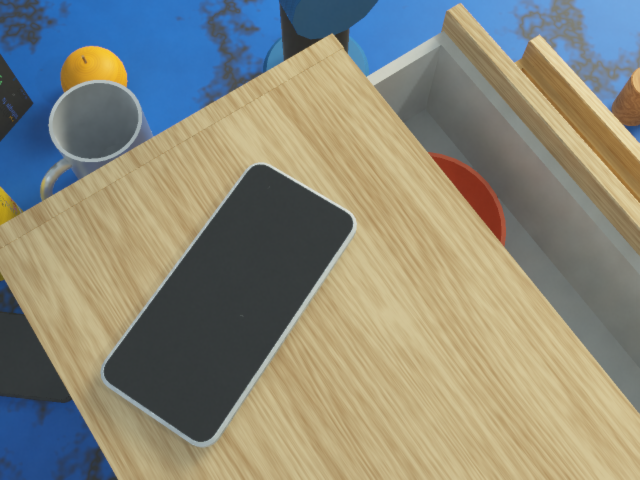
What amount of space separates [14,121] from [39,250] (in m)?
0.36

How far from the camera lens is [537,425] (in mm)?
409

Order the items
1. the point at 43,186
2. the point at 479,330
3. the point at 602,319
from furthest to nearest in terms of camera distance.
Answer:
the point at 43,186 → the point at 602,319 → the point at 479,330

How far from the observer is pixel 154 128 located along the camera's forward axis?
0.76 m

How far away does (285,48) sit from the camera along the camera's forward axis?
2.265 ft

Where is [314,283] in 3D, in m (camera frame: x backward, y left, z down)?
(-0.427, 0.003, 0.024)

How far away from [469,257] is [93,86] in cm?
37.4

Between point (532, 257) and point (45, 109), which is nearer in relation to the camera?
point (532, 257)

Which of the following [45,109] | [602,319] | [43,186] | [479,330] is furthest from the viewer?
[45,109]

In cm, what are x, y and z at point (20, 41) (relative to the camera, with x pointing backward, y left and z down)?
(-79.6, 30.3, -20.1)

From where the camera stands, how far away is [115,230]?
44.6 centimetres

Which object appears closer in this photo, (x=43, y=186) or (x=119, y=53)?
(x=43, y=186)

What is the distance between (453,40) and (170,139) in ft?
0.67

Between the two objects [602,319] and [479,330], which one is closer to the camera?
[479,330]

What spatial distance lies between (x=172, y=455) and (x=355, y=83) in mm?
240

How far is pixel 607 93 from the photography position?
2.542 feet

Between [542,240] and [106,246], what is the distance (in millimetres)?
302

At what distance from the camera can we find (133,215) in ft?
1.48

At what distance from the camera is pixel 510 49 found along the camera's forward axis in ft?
2.60

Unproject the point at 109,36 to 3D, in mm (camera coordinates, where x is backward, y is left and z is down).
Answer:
(-798, 213, -206)

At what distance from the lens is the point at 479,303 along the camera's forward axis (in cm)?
43.1

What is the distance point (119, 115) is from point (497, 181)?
0.34 meters

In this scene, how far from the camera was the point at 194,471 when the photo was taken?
0.40 meters
